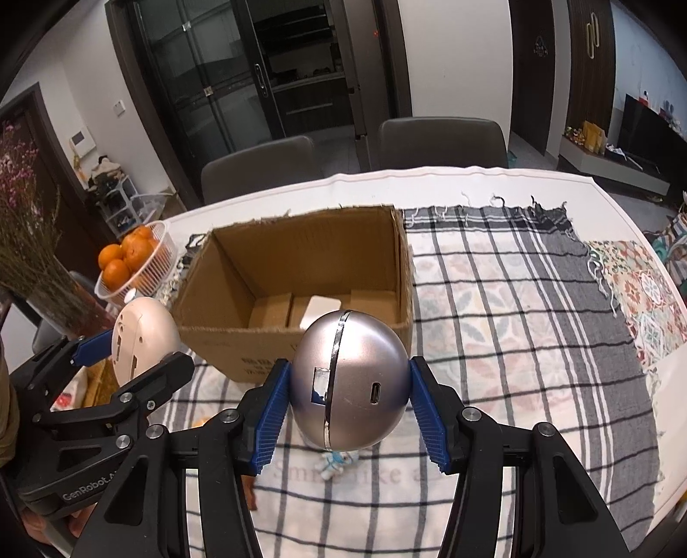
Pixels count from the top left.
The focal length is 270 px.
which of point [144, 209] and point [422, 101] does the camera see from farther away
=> point [144, 209]
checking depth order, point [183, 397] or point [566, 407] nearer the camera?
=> point [566, 407]
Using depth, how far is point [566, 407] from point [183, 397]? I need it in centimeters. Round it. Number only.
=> 53
